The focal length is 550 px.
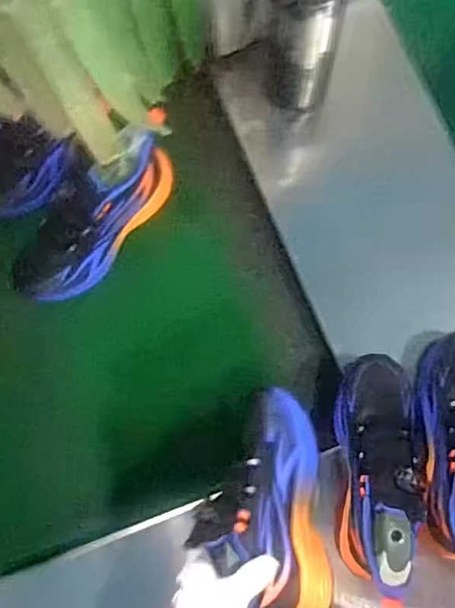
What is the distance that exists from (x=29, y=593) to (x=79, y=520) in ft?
0.362

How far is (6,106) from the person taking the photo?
2.232ft

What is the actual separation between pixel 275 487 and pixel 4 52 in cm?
55.2

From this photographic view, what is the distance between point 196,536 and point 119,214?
1.323 feet

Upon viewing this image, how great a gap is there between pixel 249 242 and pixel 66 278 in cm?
24.8

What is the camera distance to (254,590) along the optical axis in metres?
0.504

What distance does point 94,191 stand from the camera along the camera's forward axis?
0.653 metres

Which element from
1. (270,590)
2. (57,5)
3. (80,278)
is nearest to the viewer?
(270,590)

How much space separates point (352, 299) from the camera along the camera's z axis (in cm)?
73.9

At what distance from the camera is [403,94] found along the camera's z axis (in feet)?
2.480

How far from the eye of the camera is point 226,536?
1.748 feet

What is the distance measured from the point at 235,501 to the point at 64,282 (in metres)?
0.368

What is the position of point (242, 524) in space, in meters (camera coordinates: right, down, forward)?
(0.014, 0.222, 0.531)

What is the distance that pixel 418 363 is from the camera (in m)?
0.696

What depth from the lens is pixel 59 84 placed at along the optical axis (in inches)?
25.29

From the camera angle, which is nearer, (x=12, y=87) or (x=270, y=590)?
(x=270, y=590)

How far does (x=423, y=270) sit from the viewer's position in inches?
29.37

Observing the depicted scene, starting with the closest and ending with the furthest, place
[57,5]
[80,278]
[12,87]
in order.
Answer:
[57,5] → [12,87] → [80,278]

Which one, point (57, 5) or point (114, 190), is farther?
point (114, 190)

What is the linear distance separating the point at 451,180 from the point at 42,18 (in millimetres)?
514

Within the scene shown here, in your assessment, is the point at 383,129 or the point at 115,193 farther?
the point at 383,129

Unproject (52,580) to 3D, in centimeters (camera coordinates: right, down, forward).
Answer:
(-22.5, 35.6, 65.4)

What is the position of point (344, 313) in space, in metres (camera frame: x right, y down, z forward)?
(0.148, 0.017, 0.732)
